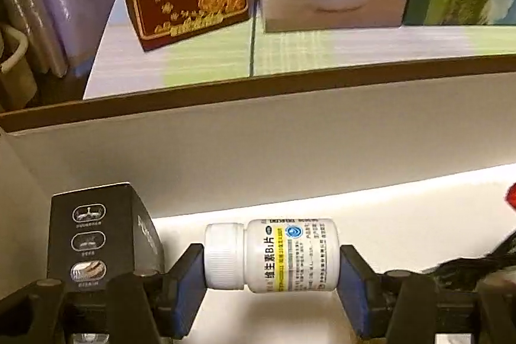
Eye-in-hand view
1. Across, is the white pill bottle @ (263, 256) bigger than 4cm?
No.
2. What's the real length of the white pill bottle @ (263, 256), longest dimension? A rough figure will do. Reply in plain English.
close to 4cm
3. What's the range from the camera to the white pill bottle @ (263, 256)? A rough figure will do. Reply in plain English.
Around 14cm.
